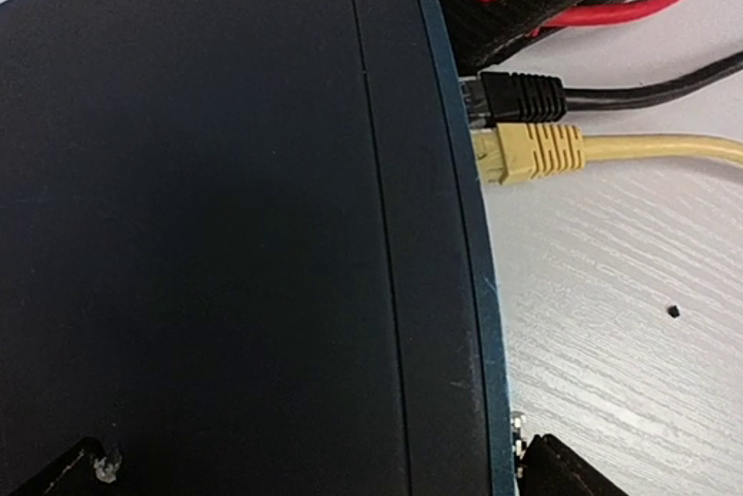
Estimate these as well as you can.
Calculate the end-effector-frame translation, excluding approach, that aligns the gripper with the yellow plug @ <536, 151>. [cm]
Right by 5.8 cm, up by 5.3 cm
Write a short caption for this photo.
Dark device with cables plugged into its side
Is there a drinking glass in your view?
No, there isn't.
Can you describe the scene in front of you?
A large dark device with a blue-tinted edge fills the left side of the view, resting on a pale surface with a wood-grain texture. Cables are plugged into its side near the top, and a bit of red cable shows beyond them. Dark gripper tips show at the bottom of the view.
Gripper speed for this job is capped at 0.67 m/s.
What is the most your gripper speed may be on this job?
My gripper speed may be at most 0.67 m/s.
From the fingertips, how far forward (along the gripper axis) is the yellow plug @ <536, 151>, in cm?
5.6 cm
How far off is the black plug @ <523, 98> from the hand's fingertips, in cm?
10.7 cm
